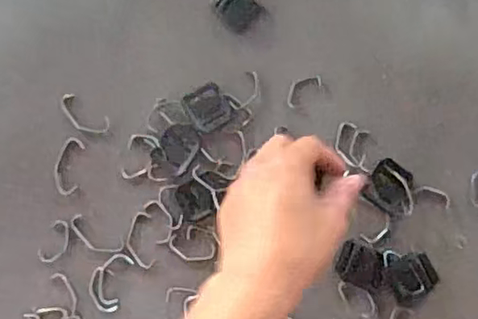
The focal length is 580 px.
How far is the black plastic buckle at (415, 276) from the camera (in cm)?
41.4
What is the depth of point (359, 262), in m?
0.413
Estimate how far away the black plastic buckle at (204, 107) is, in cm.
43.6
